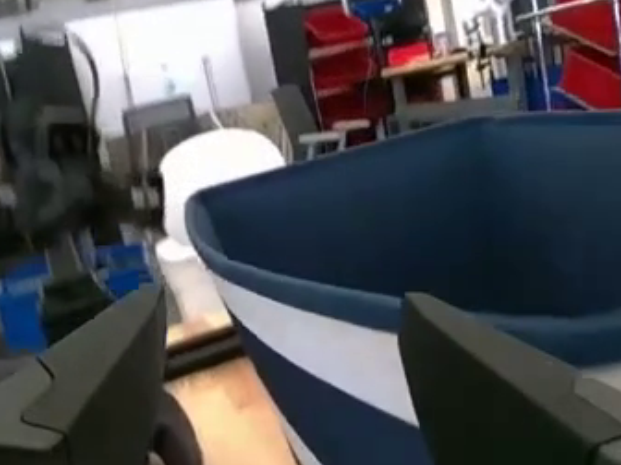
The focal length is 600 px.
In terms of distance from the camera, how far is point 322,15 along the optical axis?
443.8 centimetres

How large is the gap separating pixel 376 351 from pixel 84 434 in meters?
0.131

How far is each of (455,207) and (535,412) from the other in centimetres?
47.3

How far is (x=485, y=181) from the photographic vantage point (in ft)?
1.745

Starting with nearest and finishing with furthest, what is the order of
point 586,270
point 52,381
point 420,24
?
point 52,381
point 586,270
point 420,24

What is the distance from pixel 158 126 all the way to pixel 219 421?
341.8 centimetres

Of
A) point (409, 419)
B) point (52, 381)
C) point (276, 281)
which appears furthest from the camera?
point (276, 281)

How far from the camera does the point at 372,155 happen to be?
1.680 ft

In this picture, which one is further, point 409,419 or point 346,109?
point 346,109

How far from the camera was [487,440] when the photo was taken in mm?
83

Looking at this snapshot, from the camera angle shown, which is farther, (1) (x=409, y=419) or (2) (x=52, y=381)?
(1) (x=409, y=419)

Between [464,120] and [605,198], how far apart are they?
0.467ft

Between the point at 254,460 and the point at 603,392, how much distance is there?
1.720 ft

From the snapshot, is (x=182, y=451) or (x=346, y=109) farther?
(x=346, y=109)

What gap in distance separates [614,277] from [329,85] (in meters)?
4.171

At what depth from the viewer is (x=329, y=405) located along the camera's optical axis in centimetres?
23.0

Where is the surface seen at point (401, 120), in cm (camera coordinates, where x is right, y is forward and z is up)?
(61.9, 427.7, 78.4)

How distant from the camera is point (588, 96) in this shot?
3.013 meters

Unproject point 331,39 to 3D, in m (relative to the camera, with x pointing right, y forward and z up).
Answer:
(0.142, 4.415, 1.423)

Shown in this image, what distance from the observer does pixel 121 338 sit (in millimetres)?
79

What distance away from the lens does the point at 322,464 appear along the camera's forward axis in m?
0.278

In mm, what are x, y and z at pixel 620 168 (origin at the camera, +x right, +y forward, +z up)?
(199, 417, 42)

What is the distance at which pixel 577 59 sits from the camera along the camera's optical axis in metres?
3.026
